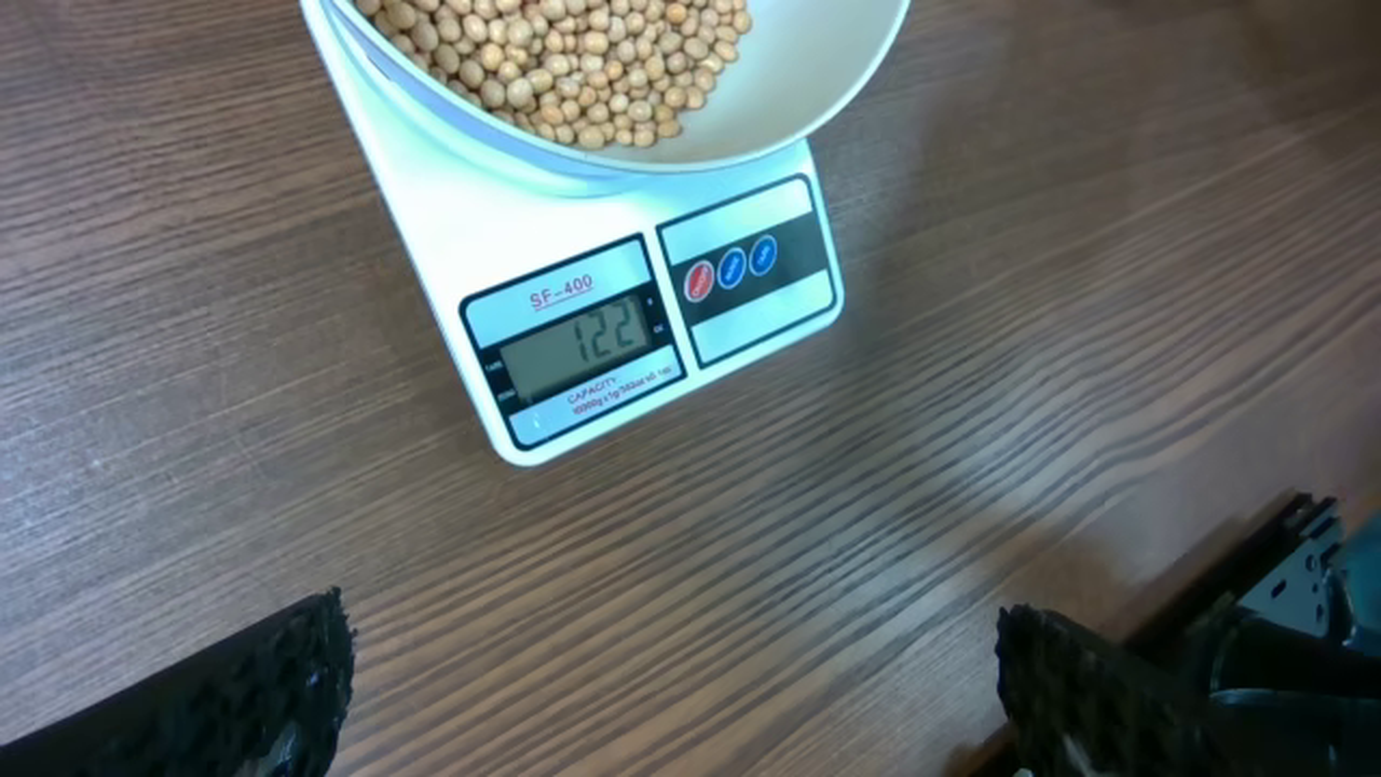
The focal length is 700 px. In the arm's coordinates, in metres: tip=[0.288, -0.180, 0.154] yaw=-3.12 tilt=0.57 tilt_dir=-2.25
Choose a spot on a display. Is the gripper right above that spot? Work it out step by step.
Display: pixel (564, 355)
Spot straight below the gripper: (508, 469)
Offset right in the picture: about 0.016 m
Offset up in the picture: about 0.041 m
Picture right, in the arm's axes = (cos(yaw), sin(yaw)) = (cos(-3.12), sin(-3.12)) = (-1.000, -0.022)
Picture up, in the arm's axes = (-sin(yaw), cos(yaw)) = (0.022, -1.000)
Move = offset right * picture right + offset up * picture up = 0.016 * (-1.000, -0.022) + 0.041 * (0.022, -1.000) = (-0.015, -0.041) m
Goal = tip + move = (0.288, -0.180) + (-0.015, -0.041) = (0.273, -0.221) m
Length of the move = sqrt((-0.015)^2 + (-0.041)^2) = 0.044 m
Lined up (within 0.02 m)? 0.044 >= 0.02, so no
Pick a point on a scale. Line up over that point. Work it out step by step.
Scale: pixel (620, 283)
Spot straight below the gripper: (508, 469)
Offset right in the picture: about 0.034 m
Offset up in the picture: about 0.066 m
Picture right, in the arm's axes = (cos(yaw), sin(yaw)) = (cos(-3.12), sin(-3.12)) = (-1.000, -0.022)
Picture up, in the arm's axes = (-sin(yaw), cos(yaw)) = (0.022, -1.000)
Move = offset right * picture right + offset up * picture up = 0.034 * (-1.000, -0.022) + 0.066 * (0.022, -1.000) = (-0.033, -0.067) m
Goal = tip + move = (0.288, -0.180) + (-0.033, -0.067) = (0.255, -0.247) m
Length of the move = sqrt((-0.033)^2 + (-0.067)^2) = 0.075 m
Lined up to begin with (within 0.02 m)? 0.075 >= 0.02, so no
